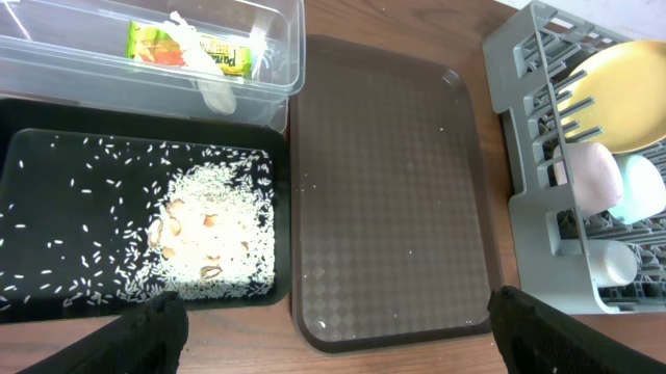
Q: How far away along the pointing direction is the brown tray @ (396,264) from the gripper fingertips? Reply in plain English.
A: About 10.5 in.
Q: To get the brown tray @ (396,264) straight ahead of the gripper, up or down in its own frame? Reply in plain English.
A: It's down in the gripper's frame.
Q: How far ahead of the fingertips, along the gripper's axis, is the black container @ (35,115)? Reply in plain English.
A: Approximately 9.3 in.
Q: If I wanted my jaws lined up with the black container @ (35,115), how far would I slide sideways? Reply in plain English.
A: That's 10.9 in left.
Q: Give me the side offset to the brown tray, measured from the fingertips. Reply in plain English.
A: It's 3.0 in right.
